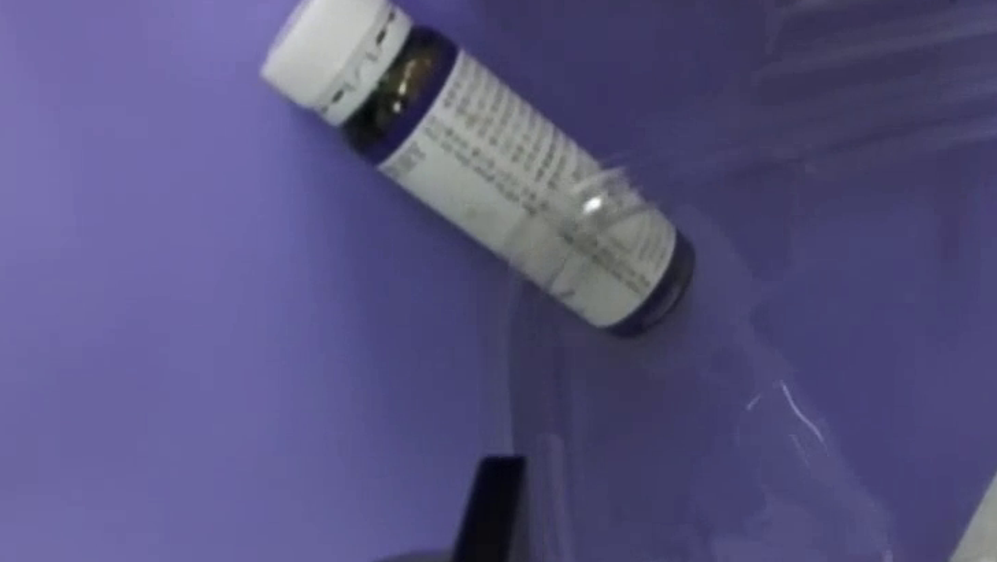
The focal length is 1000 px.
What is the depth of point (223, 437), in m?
0.189
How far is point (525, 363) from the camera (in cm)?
20.6
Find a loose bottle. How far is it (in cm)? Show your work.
Pixel: (499, 162)
Endpoints: (294, 11), (670, 304)
Span in the image = √((670 − 294)² + (304 − 11)²) = 477 px
Physical span ≈ 8.0 cm
Depth = focal length × physical span / span in the image = 1000 × 8.0 / 477 = 16.8 cm
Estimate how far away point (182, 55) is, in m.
0.163
